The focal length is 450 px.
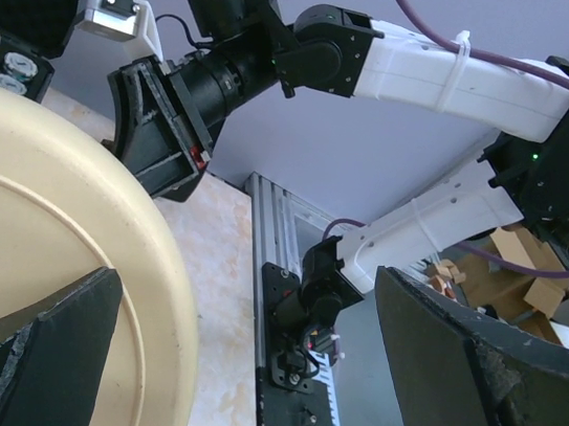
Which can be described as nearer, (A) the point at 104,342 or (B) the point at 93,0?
(A) the point at 104,342

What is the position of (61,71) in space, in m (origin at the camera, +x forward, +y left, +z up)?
(0.654, 0.335, 0.213)

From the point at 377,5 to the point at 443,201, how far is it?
1.121 ft

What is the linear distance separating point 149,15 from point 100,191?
0.27 m

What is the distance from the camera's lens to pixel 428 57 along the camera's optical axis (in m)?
0.39

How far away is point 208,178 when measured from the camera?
2.456ft

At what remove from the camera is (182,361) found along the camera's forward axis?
15.3 cm

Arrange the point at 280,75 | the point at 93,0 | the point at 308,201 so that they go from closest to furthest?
the point at 93,0
the point at 280,75
the point at 308,201

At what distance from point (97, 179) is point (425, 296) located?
9.3cm

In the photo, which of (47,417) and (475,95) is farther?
(475,95)

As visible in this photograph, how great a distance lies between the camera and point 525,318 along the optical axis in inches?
123.93

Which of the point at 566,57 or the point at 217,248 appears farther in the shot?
the point at 566,57

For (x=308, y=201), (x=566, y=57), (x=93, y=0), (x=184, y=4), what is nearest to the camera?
(x=93, y=0)

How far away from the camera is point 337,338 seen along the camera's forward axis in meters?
0.70

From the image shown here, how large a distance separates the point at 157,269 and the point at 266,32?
0.31 metres

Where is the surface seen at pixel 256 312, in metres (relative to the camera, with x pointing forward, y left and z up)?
(0.632, 0.041, -0.139)

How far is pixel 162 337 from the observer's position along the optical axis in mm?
148

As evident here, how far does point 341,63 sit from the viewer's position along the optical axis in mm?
381

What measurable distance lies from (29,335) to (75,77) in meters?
0.68

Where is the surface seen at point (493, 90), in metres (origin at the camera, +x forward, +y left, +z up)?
(0.400, -0.175, 0.104)

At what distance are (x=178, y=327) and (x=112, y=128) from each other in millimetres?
590

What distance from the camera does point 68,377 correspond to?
0.10 m

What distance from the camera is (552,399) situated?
66 millimetres
